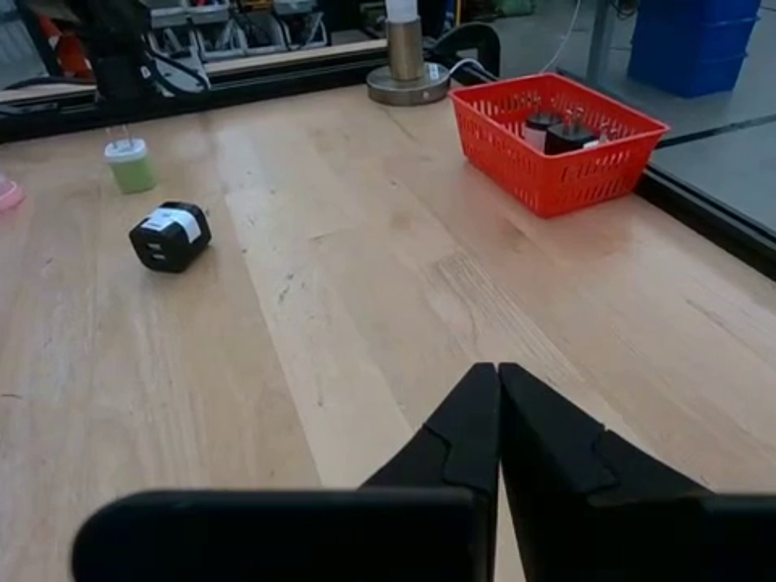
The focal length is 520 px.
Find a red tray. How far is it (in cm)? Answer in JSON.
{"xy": [561, 183], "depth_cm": 37.1}
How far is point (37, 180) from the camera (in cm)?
45.7
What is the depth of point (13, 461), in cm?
23.8
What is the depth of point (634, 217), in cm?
39.4
